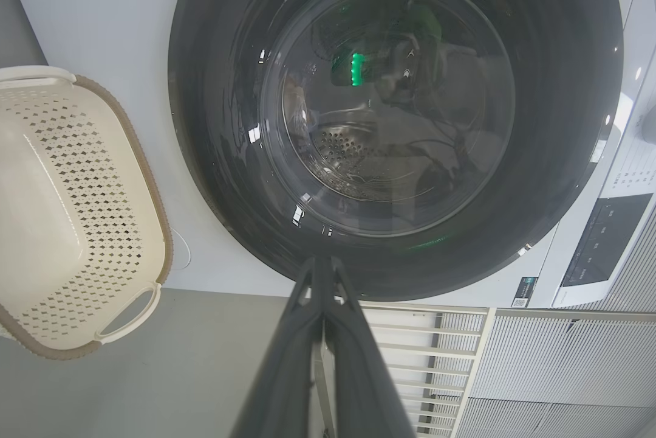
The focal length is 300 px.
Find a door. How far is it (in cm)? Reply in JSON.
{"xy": [204, 151], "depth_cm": 34.8}
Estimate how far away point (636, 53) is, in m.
0.271
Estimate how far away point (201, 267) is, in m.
0.519
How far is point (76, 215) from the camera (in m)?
0.432
